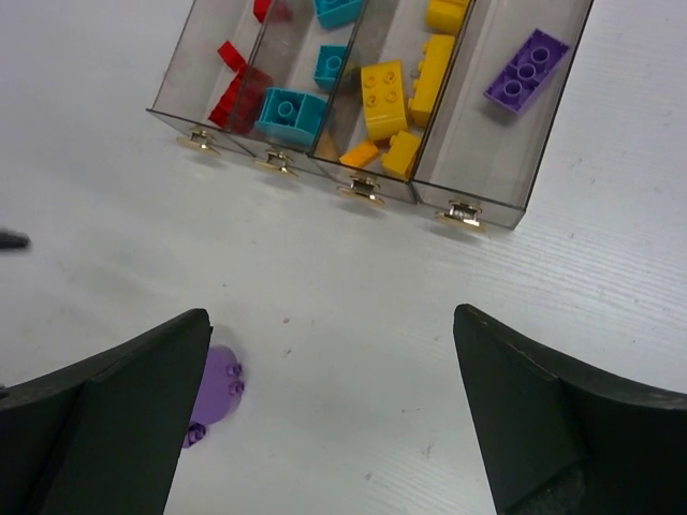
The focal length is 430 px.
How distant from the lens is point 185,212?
41.5 centimetres

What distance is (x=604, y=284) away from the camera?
1.017ft

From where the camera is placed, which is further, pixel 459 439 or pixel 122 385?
pixel 459 439

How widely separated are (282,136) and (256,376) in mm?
213

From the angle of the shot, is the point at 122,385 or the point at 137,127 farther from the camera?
the point at 137,127

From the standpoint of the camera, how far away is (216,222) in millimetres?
404

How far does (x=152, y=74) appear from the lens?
1.463 ft

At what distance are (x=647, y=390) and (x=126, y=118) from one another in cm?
50.3

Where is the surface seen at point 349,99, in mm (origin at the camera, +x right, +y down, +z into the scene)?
(3, -132, 346)

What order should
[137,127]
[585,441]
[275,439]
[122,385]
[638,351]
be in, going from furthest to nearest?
[137,127] > [275,439] > [638,351] > [122,385] > [585,441]

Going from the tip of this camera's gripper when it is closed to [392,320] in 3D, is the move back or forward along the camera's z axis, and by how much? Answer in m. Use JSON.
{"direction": "forward", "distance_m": 0.199}

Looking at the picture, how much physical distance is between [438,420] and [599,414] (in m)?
0.287

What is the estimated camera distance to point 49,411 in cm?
7.0

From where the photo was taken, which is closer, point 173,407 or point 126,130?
point 173,407

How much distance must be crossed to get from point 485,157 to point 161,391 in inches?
12.10

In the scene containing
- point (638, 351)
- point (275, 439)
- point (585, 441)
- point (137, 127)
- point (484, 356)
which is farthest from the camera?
point (137, 127)

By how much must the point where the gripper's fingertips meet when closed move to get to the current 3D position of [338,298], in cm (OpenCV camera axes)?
(-0.1, 1.3, 21.4)

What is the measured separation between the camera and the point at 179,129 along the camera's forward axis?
0.392 m

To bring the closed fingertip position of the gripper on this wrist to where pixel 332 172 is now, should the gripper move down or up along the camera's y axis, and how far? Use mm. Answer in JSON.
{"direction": "up", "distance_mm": 90}

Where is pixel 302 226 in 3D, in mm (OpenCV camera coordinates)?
(-39, -30, 379)

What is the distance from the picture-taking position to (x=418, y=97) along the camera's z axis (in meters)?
0.329

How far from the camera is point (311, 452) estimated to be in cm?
35.4

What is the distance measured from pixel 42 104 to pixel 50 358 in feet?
0.952

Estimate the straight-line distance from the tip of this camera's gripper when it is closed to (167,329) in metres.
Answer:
0.054

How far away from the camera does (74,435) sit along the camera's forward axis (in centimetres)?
7.6

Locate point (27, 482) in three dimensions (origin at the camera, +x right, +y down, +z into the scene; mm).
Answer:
(-50, 35, 65)
